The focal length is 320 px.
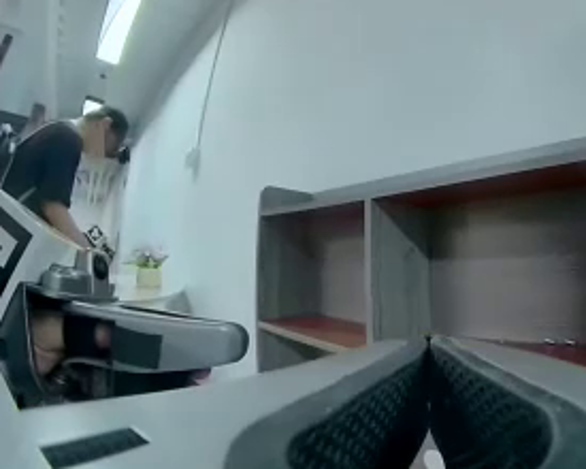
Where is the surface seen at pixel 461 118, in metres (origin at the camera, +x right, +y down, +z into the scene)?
(0.257, -0.186, 0.441)

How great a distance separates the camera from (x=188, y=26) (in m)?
2.456

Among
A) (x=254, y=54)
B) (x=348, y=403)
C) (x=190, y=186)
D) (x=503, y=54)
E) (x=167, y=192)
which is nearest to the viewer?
(x=348, y=403)

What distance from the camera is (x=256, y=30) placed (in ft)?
4.156

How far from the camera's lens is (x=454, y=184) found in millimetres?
321

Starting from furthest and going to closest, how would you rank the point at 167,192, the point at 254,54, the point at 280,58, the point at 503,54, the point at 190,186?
1. the point at 167,192
2. the point at 190,186
3. the point at 254,54
4. the point at 280,58
5. the point at 503,54

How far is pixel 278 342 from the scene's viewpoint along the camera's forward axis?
0.694 meters

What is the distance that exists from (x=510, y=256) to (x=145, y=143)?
3.467 m

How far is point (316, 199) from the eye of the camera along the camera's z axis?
733 millimetres

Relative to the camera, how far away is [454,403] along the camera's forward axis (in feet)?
0.293

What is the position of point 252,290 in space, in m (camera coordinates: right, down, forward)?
(-0.119, 0.162, 0.998)

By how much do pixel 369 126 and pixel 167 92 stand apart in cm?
272.5

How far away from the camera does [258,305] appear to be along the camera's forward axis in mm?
672

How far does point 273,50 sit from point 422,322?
3.382ft

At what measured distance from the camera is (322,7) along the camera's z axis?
2.795 ft

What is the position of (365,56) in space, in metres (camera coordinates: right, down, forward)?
(0.139, -0.402, 0.658)

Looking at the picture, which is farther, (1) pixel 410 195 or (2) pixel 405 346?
(1) pixel 410 195

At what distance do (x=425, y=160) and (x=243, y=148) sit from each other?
77.5 centimetres

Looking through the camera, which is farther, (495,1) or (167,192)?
(167,192)

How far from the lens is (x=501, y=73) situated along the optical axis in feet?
1.239

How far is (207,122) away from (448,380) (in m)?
1.639

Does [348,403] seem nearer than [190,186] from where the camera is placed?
Yes

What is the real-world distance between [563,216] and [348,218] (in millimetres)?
408
